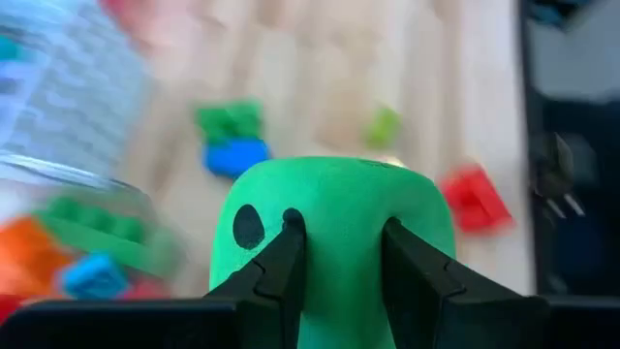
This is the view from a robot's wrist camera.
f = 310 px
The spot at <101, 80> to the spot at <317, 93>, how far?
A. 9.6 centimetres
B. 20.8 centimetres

B

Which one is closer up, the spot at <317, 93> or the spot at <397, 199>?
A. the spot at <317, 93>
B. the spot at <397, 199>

B

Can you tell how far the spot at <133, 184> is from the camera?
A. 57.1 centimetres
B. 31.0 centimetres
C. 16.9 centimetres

B

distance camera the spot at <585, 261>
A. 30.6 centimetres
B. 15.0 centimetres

A

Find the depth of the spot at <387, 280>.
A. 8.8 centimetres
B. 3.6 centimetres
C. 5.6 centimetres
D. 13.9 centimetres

A

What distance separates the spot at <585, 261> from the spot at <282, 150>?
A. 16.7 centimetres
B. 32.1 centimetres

B

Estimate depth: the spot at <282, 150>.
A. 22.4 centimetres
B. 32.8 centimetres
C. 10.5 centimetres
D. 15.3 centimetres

B

